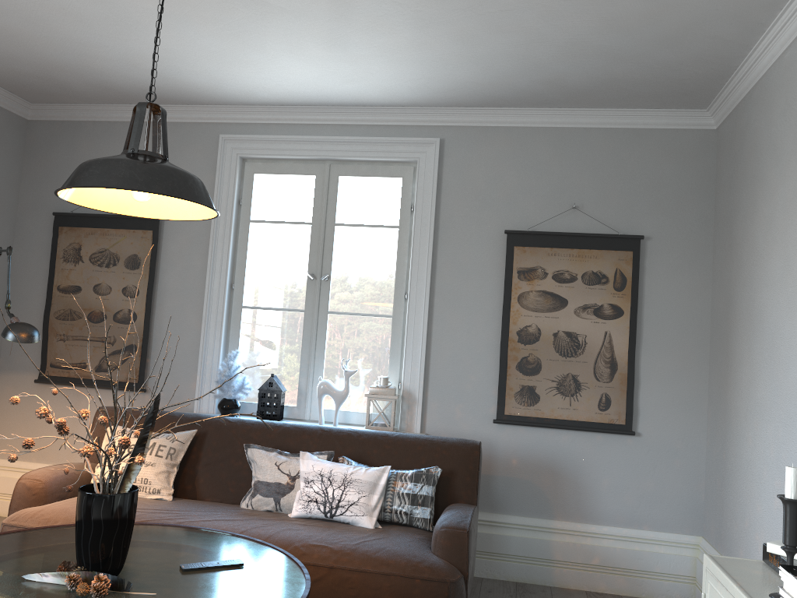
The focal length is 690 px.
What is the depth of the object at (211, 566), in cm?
232.5
